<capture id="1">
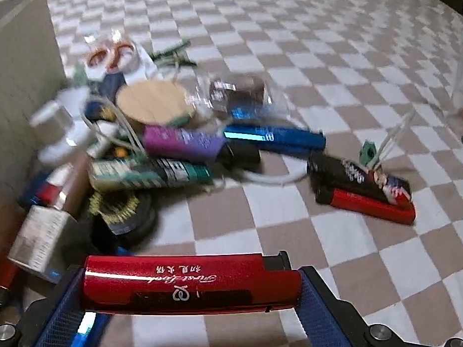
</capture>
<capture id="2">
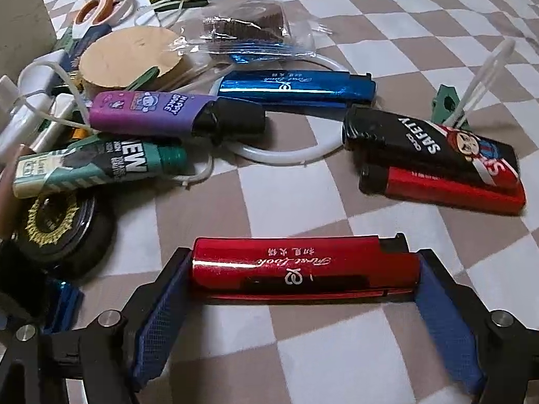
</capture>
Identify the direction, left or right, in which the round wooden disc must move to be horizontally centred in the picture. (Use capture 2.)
right
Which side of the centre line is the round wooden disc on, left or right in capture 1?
left
